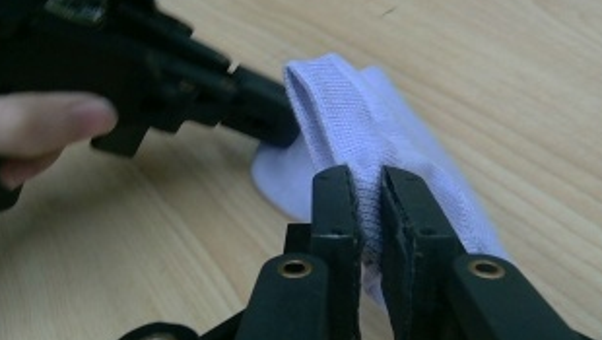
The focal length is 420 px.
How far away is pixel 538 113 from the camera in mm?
197

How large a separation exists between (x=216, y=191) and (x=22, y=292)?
0.309 ft

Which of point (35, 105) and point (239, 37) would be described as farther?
point (239, 37)

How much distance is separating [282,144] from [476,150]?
0.091 meters

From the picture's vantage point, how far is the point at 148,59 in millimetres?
154

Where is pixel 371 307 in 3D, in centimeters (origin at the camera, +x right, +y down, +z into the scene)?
(2.6, 5.1, 15.4)

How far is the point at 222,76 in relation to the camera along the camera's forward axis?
7.26 inches

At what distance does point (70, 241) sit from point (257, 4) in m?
0.201

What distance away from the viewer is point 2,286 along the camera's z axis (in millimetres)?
197

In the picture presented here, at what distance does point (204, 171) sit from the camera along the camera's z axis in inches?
8.50

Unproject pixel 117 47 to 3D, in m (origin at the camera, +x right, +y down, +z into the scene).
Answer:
(-0.061, -0.041, 0.146)

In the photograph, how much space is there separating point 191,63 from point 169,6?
0.177 metres

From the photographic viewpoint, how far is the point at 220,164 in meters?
0.217

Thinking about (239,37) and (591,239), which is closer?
(591,239)

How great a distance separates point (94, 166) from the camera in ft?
0.772

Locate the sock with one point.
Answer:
(354, 117)

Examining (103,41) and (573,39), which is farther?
(573,39)

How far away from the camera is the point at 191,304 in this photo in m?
0.172
